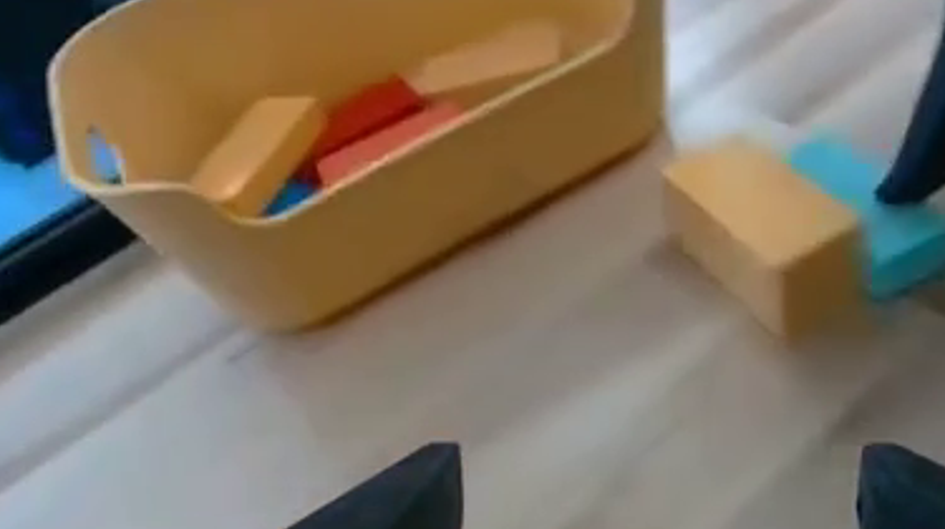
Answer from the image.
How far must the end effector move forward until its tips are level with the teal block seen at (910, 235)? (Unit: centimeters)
About 13.0 centimeters along the axis.
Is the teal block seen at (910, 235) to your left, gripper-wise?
no
